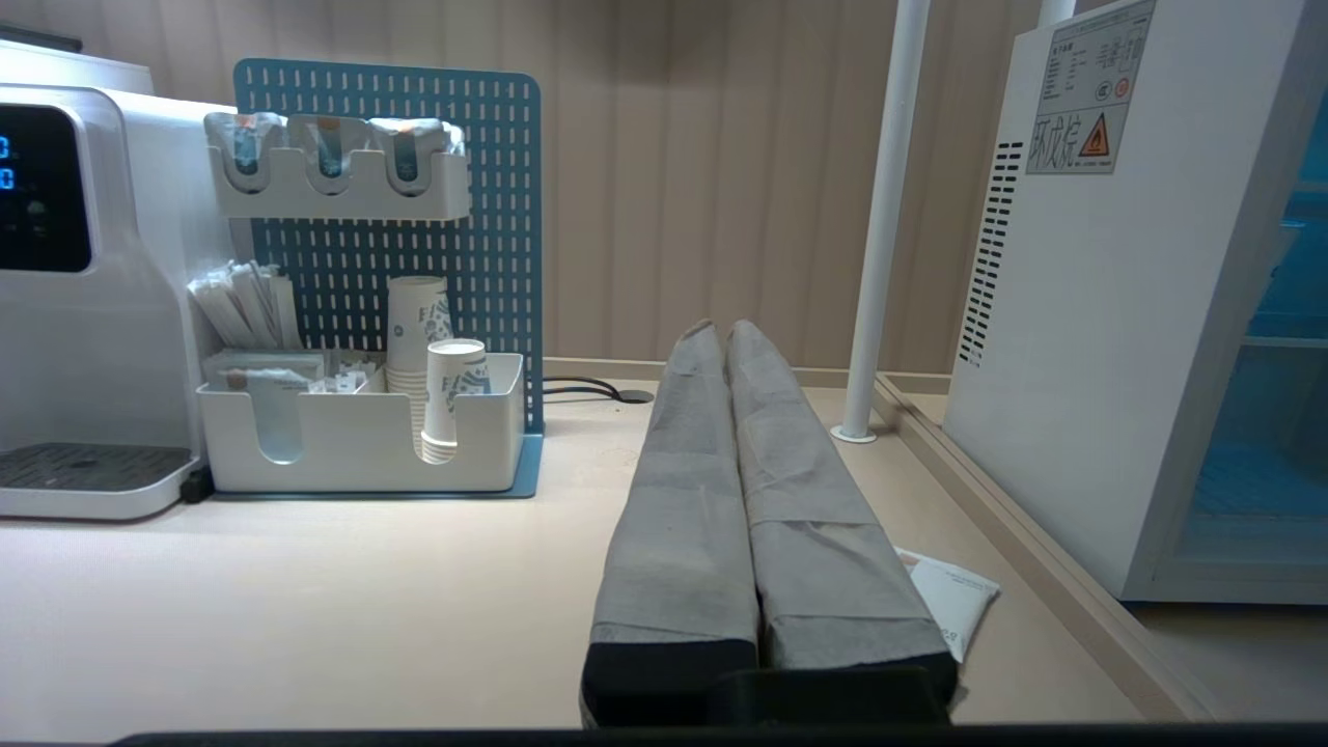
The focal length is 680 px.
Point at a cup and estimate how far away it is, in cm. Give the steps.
Location: (459, 359)
Edge pixels: (426, 389), (490, 392)
Span in pixels = sqrt((490 - 426)^2 + (392 - 389)^2) = 64 px
Actual span ≈ 5.6 cm
Depth = focal length * actual span / span in pixels = 680 * 5.6 / 64 = 59.5 cm
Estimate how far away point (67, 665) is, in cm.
42.7
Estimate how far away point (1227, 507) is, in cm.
58.4
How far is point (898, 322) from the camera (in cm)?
101.5
